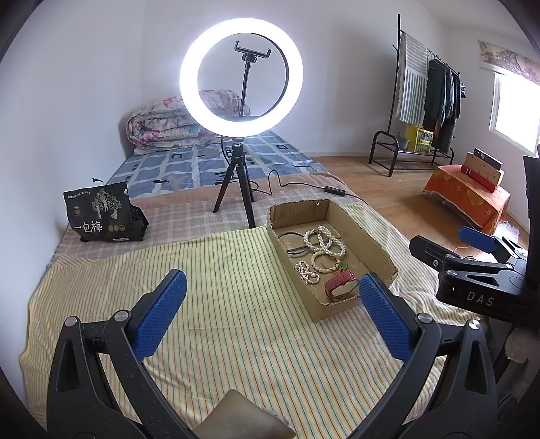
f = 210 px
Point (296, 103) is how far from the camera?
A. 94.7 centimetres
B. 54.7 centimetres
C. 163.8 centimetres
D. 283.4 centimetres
C. 163.8 centimetres
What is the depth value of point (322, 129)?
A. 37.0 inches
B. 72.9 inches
B. 72.9 inches
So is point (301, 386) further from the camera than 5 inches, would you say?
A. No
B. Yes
B. Yes
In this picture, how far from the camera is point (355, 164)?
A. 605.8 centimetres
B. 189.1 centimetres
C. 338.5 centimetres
B. 189.1 centimetres
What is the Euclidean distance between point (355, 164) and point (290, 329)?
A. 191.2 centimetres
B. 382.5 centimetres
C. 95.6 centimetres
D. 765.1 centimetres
A. 191.2 centimetres
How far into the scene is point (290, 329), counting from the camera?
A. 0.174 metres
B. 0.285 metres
B. 0.285 metres
